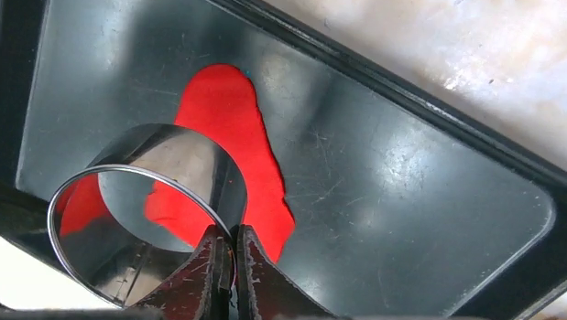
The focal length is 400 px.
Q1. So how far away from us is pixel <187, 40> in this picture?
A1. 22.0 cm

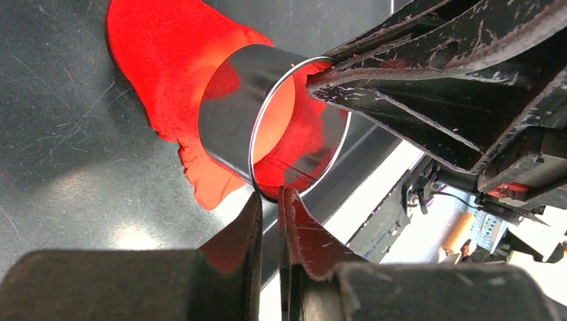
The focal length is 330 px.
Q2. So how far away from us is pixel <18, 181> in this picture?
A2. 12.3 cm

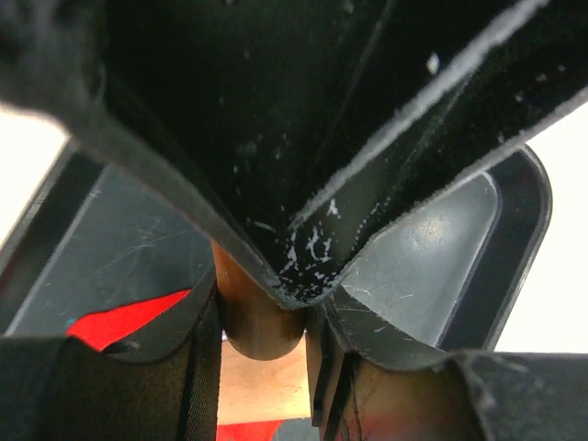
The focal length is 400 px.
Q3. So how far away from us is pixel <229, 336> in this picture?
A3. 12.5 cm

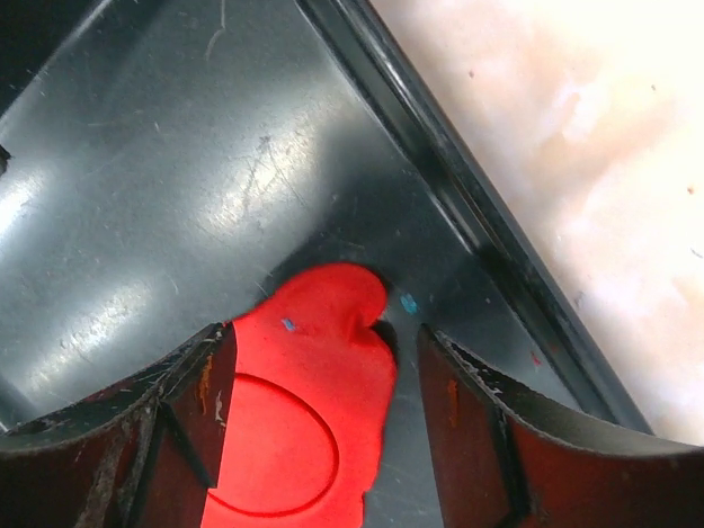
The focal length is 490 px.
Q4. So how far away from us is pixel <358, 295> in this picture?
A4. 15.5 cm

